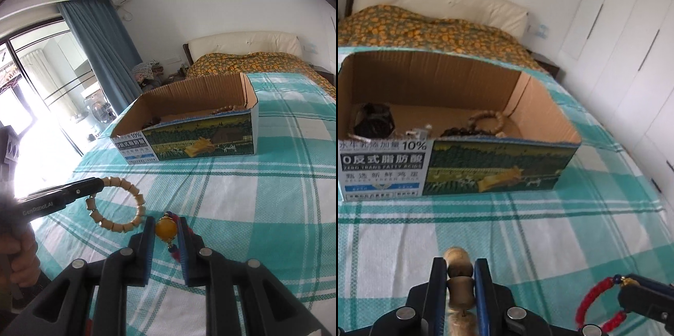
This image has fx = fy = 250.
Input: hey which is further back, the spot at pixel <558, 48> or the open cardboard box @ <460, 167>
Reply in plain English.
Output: the spot at pixel <558, 48>
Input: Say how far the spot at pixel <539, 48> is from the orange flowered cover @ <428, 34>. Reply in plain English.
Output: It's about 1.46 m.
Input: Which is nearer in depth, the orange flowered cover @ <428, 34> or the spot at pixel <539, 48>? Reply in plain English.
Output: The orange flowered cover @ <428, 34> is the nearer one.
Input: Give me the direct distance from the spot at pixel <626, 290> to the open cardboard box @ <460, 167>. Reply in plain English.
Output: The distance is about 0.18 m.
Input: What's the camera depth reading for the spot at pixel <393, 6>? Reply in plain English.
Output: I'd estimate 1.58 m.
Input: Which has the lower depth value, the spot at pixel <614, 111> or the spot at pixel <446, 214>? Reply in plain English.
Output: The spot at pixel <446, 214> is nearer the lens.
